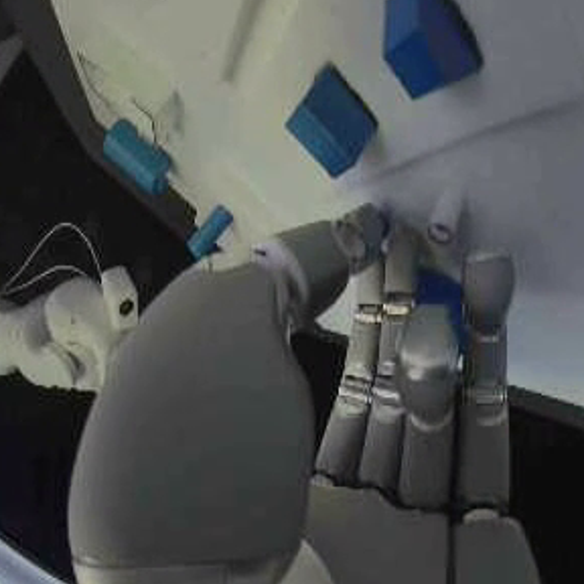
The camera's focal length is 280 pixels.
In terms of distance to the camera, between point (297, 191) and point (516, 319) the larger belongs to point (297, 191).
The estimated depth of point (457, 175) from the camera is 2.9in.
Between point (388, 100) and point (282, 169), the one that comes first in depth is point (388, 100).
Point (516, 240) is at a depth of 2.9in.
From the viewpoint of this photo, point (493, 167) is 2.5in away.
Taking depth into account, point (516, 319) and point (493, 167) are 2.9in apart.
